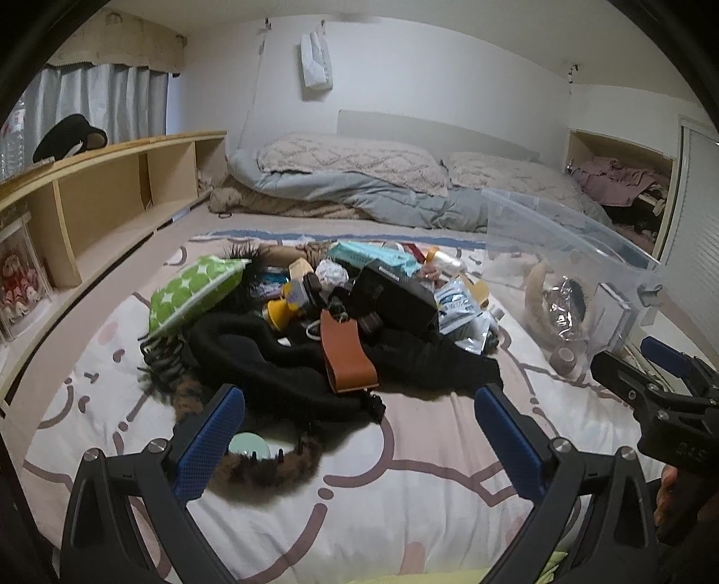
[INFO] the green dotted pouch near (193, 287) depth (from camera) (inches): 10.4
[INFO] the point at (233, 91) rearward offset from the black box near (396, 296) (inches): 25.2
[INFO] farther item, the pale green disc near (248, 444) vs the black knit garment near (269, 364): black knit garment
[INFO] the foil sachet near (458, 306) camera depth (inches): 14.3
[INFO] the tan leather strap near (346, 354) depth (from camera) (inches): 10.7
